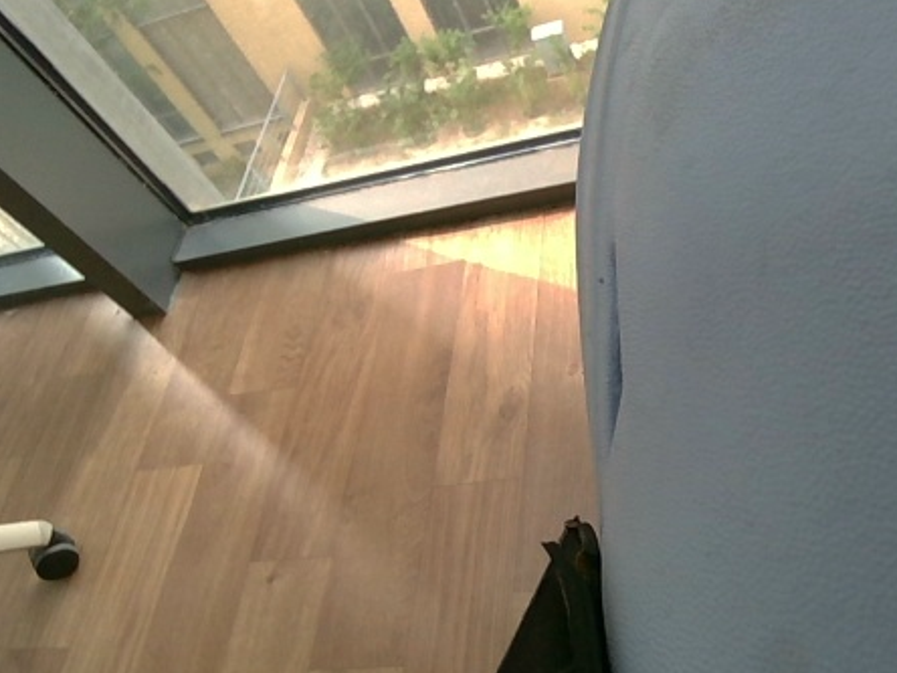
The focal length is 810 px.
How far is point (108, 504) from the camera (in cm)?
96.0
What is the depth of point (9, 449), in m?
1.08
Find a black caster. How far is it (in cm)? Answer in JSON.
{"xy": [55, 562], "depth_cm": 90.0}
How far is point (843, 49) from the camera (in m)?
0.07
